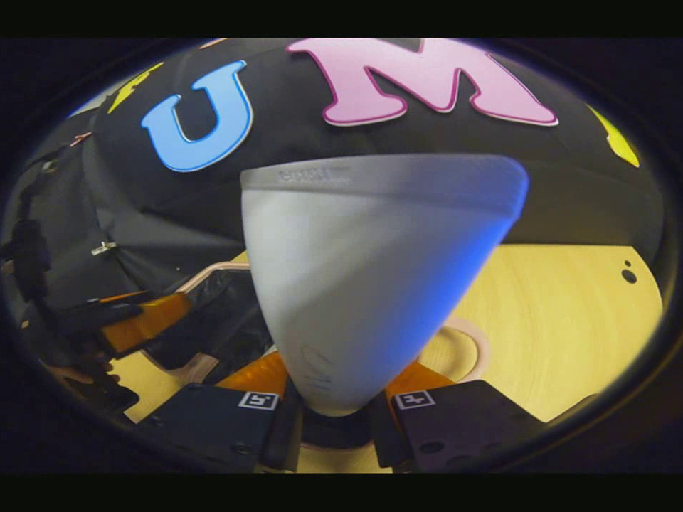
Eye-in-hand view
Is the point at (x=199, y=165) nearer the camera than the point at (x=159, y=271), or is it the reverse? Tell me briefly.
Should be the point at (x=199, y=165).
Is the point at (x=181, y=147) nearer the camera than the point at (x=194, y=200), or is it the reverse? Tell me briefly.
Should be the point at (x=181, y=147).
Is the point at (x=160, y=278) nearer the camera than the point at (x=364, y=142), or is it the reverse? Tell me briefly.
Should be the point at (x=364, y=142).
How far into the scene is the point at (x=188, y=271), counting from the camera? Tell me briefly.
628 mm.
Compute the norm of the vector from the point at (x=364, y=142) to the point at (x=159, y=271). Tell me briefly.
Just about 777 mm.
